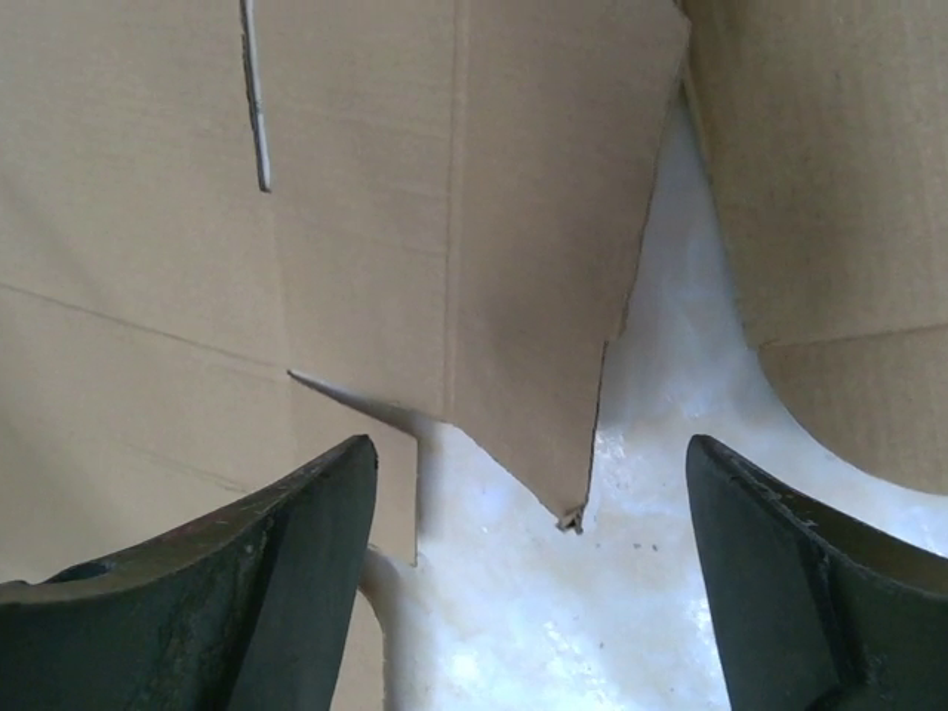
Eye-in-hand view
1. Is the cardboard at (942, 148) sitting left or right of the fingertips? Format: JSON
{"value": "right"}
